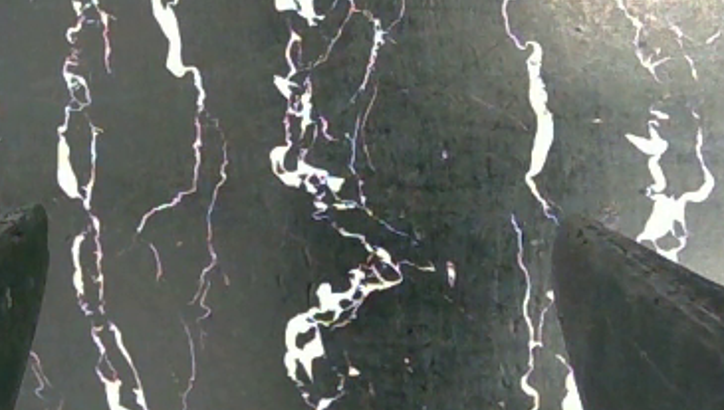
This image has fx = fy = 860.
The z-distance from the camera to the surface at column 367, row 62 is 324 mm.
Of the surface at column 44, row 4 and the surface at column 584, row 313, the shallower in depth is the surface at column 584, row 313.
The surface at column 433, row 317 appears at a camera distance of 333 mm.
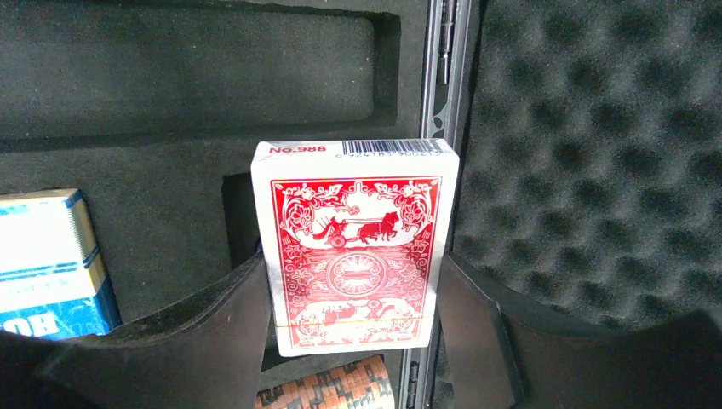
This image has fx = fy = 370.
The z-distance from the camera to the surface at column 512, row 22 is 142 mm.
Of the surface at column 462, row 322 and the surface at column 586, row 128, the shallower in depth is the surface at column 462, row 322.
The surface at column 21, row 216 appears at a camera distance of 99 mm.
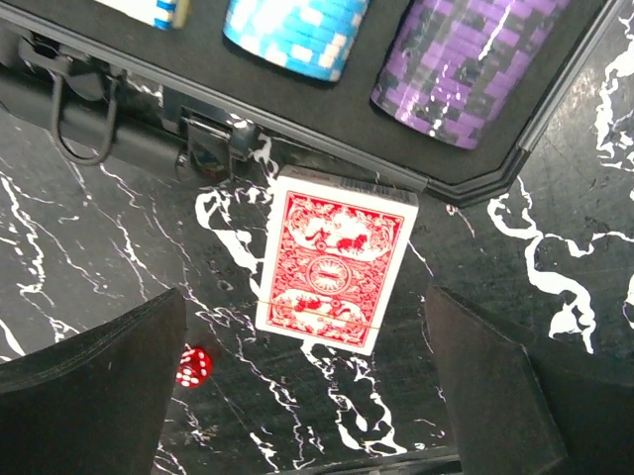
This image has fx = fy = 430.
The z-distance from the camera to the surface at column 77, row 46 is 145 mm.
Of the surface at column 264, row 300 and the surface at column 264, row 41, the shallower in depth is the surface at column 264, row 41.
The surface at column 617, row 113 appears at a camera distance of 179 mm.
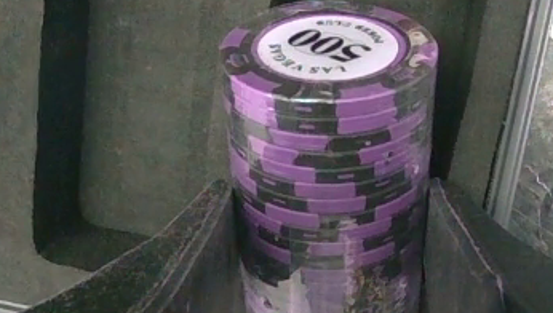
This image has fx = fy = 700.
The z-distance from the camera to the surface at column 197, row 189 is 183 mm.
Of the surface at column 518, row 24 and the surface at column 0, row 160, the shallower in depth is the surface at column 518, row 24.
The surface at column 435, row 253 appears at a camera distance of 131 mm.
